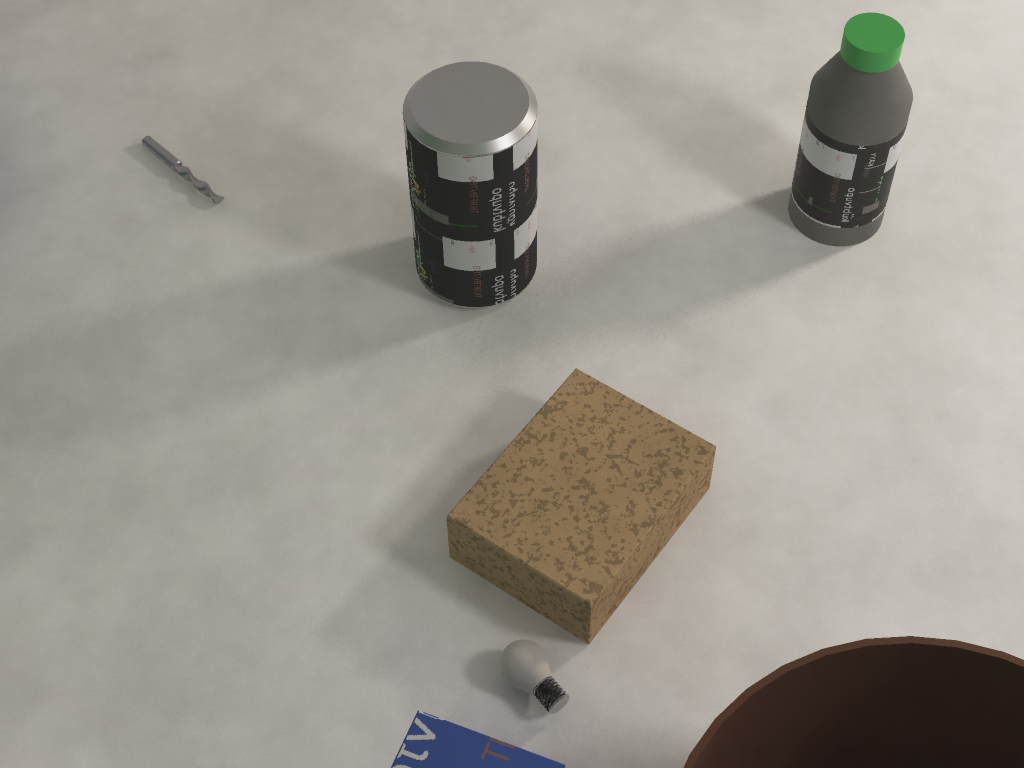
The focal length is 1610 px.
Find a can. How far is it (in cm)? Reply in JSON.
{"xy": [473, 182], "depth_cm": 78.4}
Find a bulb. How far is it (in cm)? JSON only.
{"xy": [532, 674], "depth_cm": 71.5}
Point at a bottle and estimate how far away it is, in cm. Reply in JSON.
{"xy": [852, 135], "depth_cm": 82.3}
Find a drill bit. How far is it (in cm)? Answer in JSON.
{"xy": [179, 168], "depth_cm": 92.4}
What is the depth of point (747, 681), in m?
0.732
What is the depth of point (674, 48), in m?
0.988
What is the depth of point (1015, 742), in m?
0.648
